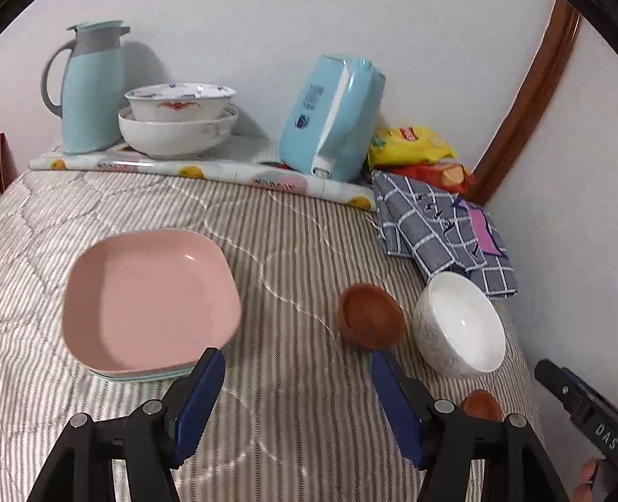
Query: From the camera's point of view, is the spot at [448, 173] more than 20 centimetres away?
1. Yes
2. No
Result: 1
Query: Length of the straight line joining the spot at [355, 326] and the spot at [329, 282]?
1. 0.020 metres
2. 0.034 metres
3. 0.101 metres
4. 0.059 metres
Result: 4
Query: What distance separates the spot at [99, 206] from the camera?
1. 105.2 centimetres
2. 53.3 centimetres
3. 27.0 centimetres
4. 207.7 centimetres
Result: 3
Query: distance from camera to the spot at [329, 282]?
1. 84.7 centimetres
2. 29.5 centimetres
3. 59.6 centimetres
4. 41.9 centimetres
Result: 2
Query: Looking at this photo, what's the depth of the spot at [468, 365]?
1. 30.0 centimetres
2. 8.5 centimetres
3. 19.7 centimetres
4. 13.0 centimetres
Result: 3
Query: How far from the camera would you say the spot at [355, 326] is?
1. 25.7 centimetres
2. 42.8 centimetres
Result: 1
